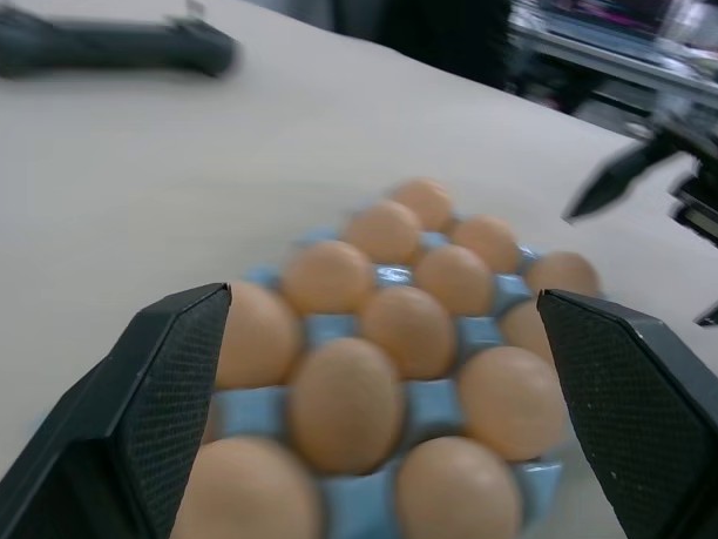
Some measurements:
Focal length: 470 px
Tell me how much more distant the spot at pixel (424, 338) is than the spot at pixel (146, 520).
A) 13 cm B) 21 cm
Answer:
A
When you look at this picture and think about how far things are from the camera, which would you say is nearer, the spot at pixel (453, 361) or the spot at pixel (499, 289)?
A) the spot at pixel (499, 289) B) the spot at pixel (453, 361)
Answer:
B
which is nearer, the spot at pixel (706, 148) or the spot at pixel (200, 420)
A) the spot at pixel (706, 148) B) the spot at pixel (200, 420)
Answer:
B
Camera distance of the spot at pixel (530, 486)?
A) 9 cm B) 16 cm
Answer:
B
